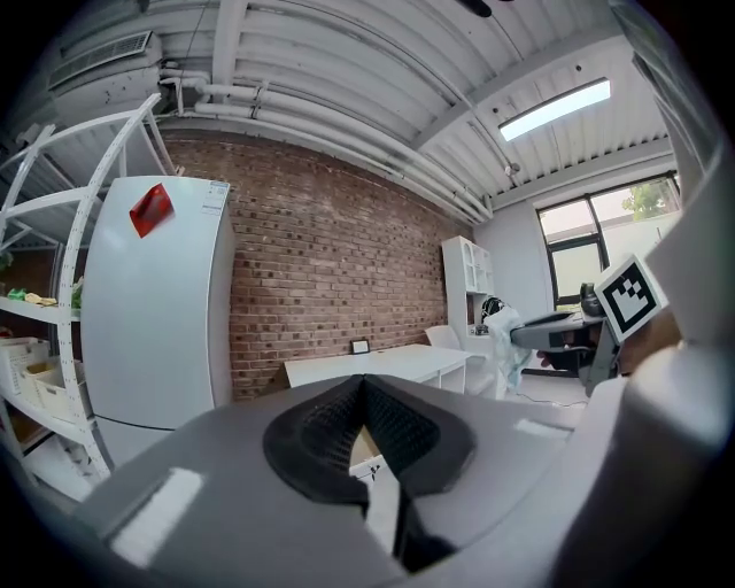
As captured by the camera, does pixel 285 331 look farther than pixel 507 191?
No

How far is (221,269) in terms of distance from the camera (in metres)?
0.582

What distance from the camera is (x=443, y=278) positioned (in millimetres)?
2115

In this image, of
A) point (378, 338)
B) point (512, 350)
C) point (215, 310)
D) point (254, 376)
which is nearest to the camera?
point (512, 350)

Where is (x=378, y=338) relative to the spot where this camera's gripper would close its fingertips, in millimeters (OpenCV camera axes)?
(121, 350, 1369)

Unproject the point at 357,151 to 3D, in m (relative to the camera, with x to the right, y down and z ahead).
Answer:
(-0.054, -1.336, 1.377)

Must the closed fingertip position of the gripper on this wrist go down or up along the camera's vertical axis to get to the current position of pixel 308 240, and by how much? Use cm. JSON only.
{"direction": "up", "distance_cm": 44.0}

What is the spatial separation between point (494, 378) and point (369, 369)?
4.593ft

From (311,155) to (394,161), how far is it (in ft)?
2.650

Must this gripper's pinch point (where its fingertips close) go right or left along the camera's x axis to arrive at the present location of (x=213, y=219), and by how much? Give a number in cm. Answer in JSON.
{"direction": "left", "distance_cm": 50.2}

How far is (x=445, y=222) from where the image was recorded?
2.346m

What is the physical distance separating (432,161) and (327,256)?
1941 millimetres

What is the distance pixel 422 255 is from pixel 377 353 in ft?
3.997

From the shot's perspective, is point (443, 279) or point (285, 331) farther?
point (443, 279)

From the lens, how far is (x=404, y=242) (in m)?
1.794

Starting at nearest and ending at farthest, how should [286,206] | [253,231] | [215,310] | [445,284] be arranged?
[215,310] < [253,231] < [286,206] < [445,284]

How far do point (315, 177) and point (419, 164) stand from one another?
115.5cm

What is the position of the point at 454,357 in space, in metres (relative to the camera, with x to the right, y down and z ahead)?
(0.643, 0.468, 1.108)

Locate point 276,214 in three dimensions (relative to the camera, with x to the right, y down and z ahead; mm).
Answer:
(-635, -569, 1127)

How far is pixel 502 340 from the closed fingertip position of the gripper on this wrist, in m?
0.190

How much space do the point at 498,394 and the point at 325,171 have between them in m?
2.809

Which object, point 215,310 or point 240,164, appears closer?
point 215,310

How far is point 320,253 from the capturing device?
1.285 meters

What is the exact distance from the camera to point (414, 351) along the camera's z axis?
1.366 metres

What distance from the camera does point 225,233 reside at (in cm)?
58.3

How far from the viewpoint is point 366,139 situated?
4.331 feet

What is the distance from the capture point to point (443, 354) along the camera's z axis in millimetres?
1215
